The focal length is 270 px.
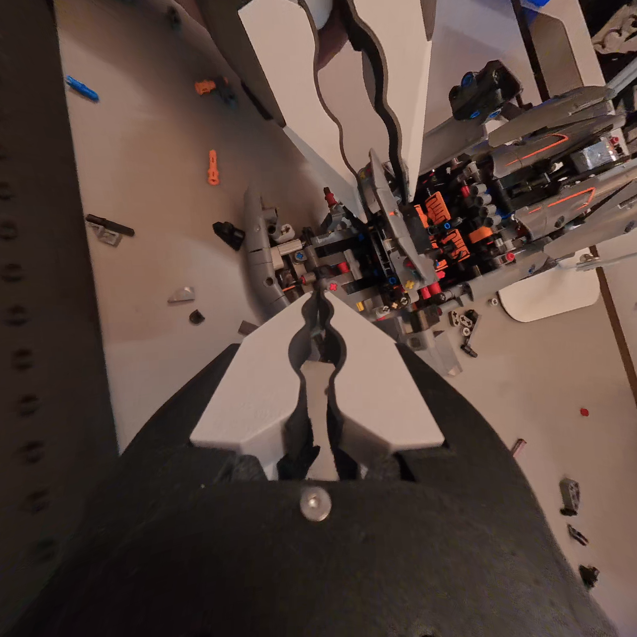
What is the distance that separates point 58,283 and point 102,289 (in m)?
0.02

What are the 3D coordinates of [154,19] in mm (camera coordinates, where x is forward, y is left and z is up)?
(195, 120, 218)

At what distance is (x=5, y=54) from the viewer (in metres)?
0.14

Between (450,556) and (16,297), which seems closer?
(450,556)

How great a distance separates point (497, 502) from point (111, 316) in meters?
0.19

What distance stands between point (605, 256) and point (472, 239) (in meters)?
0.29

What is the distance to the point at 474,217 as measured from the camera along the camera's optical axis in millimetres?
196

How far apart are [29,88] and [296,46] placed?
15.6 centimetres

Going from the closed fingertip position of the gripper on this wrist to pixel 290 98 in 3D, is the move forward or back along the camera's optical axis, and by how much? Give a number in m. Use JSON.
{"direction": "back", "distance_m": 0.032}

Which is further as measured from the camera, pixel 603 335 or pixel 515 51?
pixel 515 51

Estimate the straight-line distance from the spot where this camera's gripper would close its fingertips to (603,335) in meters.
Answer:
0.37

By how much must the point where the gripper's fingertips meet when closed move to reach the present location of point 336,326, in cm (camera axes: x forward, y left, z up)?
(-4.9, -0.6, -1.8)

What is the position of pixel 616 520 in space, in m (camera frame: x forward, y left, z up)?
(0.272, -0.303, -0.205)

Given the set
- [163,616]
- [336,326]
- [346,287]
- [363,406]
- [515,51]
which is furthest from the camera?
[515,51]

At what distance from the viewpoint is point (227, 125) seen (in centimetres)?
20.1

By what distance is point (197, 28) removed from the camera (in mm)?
205

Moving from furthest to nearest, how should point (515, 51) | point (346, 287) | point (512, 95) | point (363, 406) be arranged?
point (515, 51) > point (346, 287) > point (512, 95) > point (363, 406)

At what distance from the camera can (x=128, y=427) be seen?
15.3 cm

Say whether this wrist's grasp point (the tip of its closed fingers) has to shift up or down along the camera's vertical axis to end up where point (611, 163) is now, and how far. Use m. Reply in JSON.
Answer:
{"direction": "up", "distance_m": 0.093}

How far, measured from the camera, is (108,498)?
0.174 feet

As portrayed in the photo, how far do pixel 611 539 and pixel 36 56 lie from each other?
0.60 m

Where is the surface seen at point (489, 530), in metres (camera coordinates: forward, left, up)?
(0.047, -0.030, -0.037)

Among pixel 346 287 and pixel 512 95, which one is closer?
pixel 512 95

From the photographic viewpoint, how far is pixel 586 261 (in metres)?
0.28

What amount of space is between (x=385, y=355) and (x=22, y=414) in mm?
166

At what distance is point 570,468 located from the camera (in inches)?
10.33

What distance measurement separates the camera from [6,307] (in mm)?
128
